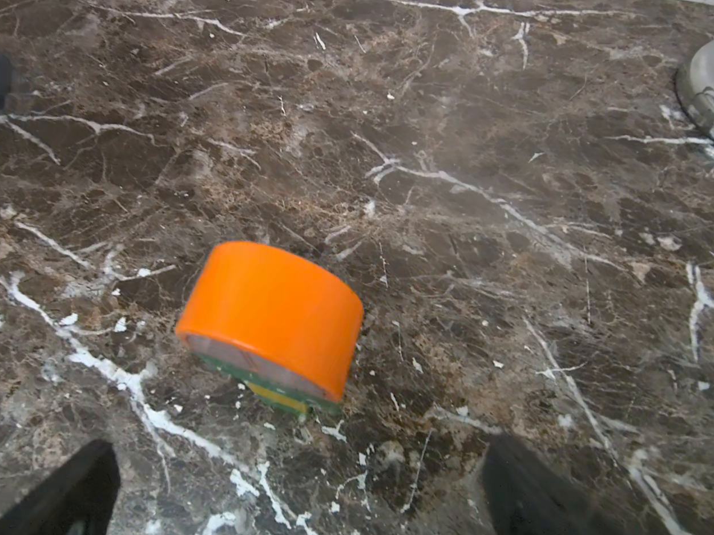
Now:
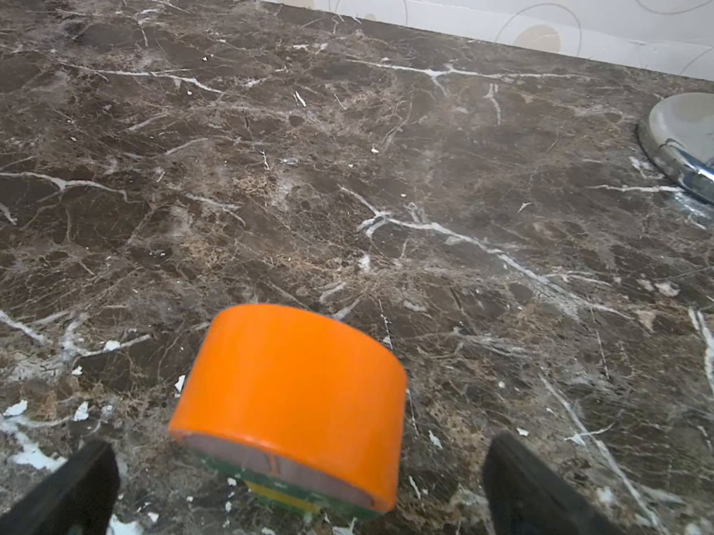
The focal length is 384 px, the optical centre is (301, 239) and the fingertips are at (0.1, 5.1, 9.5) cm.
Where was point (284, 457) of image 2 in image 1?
[257, 355]
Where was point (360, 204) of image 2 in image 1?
[371, 151]
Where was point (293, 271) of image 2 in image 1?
[302, 214]
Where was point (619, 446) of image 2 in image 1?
[587, 382]
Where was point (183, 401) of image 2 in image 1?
[185, 311]
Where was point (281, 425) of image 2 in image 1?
[254, 338]
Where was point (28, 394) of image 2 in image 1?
[78, 308]
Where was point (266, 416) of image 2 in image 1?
[244, 331]
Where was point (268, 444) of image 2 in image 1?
[245, 345]
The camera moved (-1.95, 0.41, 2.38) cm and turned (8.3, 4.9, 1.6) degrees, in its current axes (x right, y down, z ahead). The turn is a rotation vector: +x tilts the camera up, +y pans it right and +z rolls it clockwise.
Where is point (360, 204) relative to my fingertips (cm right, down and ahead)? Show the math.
Match in image 1: (371, 151)
Lens distortion: small
Corrected for the turn = (371, 151) rotated by (-8.3, -4.9, -1.6) degrees = (335, 207)
Parallax in x = 335 - 360 = -25 px
Pixels from centre = 335 - 301 = 34 px
Depth = (focal length * move right - pixels from centre * move ahead) / parallax = (384 * (-1.95) - 34 * 2.38) / (-25) = (-748.8 - 80.92) / (-25) = -829.72 / (-25) = 33.2 cm
Right of the camera ~ 5.1 cm
Down from the camera ~ -2.8 cm
From the fingertips = (right, down, depth) - fingertips = (5.1, -2.8, 33.2) - (0.1, 5.1, 9.5) = (5.0, -7.9, 23.7) cm
Would the fingertips close on that exact spot? no
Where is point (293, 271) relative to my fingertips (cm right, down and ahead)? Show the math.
Match in image 1: (302, 214)
Lens distortion: small
Corrected for the turn = (302, 214) rotated by (-8.3, -4.9, -1.6) degrees = (269, 270)
Parallax in x = 269 - 293 = -24 px
Pixels from centre = 269 - 301 = -32 px
Depth = (focal length * move right - pixels from centre * move ahead) / parallax = (384 * (-1.95) - (-32) * 2.38) / (-24) = (-748.8 - (-76.16)) / (-24) = -672.64 / (-24) = 28.0 cm
Right of the camera = (x - centre x) * depth / focal length = (293 - 301) * 28.0 / 384 = -0.6 cm
Down from the camera = (y - centre y) * depth / focal length = (271 - 239) * 28.0 / 384 = 2.3 cm
From the fingertips = (right, down, depth) - fingertips = (-0.6, 2.3, 28.0) - (0.1, 5.1, 9.5) = (-0.7, -2.8, 18.5) cm
Would the fingertips close on that exact spot? no
